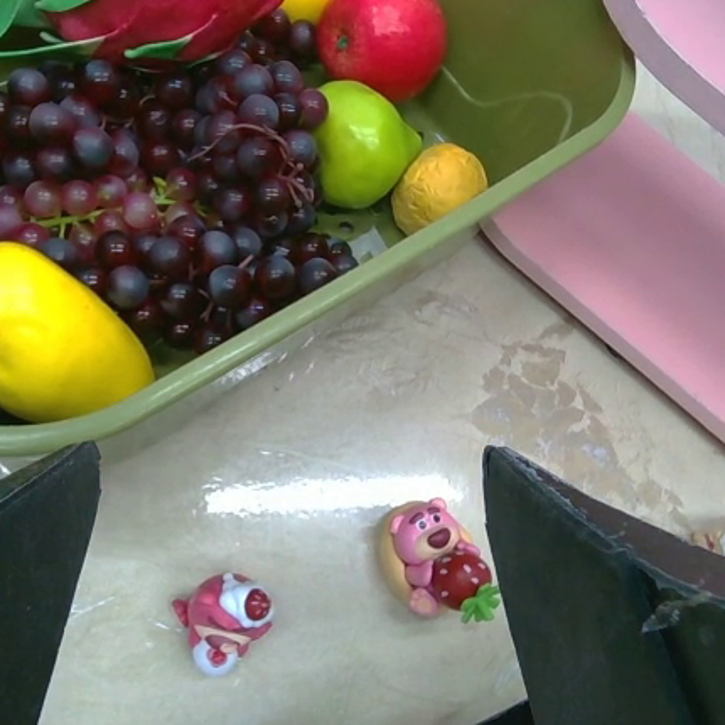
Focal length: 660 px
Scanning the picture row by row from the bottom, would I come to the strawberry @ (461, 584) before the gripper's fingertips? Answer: Yes.
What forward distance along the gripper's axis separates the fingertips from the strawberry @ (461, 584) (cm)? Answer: The strawberry @ (461, 584): 5.0 centimeters.
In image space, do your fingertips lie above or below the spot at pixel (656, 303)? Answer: In the picture, the fingertips are below the spot at pixel (656, 303).
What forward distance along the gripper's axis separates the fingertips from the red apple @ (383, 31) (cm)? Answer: The red apple @ (383, 31): 31.1 centimeters.
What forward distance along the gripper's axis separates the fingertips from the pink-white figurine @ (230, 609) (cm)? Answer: The pink-white figurine @ (230, 609): 2.9 centimeters.
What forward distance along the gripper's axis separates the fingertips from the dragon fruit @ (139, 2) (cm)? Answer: The dragon fruit @ (139, 2): 25.3 centimeters.
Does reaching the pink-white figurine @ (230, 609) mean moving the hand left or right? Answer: Left, that's it.
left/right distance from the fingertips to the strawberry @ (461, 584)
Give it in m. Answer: It's 0.077 meters to the right.
